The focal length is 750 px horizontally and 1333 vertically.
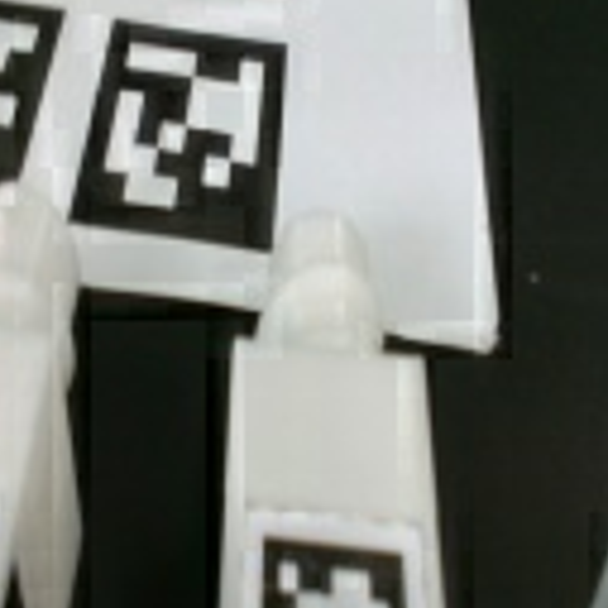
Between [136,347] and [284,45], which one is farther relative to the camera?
[284,45]

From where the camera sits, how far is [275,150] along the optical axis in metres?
0.19

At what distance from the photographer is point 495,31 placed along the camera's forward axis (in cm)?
21.5

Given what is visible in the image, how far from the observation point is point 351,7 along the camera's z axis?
0.705 ft

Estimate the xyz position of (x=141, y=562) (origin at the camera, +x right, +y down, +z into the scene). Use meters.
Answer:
(-0.030, 0.027, 0.136)

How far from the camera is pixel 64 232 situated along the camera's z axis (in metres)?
0.14

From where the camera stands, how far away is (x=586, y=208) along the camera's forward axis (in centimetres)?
18.7

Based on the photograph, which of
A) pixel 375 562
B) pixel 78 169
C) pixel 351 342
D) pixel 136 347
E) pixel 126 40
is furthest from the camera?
pixel 126 40

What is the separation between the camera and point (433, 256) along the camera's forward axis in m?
0.18

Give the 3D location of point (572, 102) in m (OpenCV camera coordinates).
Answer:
(0.069, -0.029, 0.204)

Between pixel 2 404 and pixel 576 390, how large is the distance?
0.375 feet

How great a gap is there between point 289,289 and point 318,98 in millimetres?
70

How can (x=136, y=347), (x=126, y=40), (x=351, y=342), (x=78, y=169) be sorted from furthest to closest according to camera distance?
(x=126, y=40)
(x=78, y=169)
(x=136, y=347)
(x=351, y=342)

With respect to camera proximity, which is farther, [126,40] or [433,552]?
[126,40]

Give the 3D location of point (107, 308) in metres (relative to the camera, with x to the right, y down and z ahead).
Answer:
(-0.042, 0.001, 0.161)

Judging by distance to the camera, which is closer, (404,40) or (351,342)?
(351,342)

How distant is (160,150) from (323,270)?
0.214 ft

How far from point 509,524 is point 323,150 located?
0.07 m

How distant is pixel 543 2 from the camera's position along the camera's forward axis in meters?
0.22

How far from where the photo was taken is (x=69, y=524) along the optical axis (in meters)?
0.13

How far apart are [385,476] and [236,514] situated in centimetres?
2.2

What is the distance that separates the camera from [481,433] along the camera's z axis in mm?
155

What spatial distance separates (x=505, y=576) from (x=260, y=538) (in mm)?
57
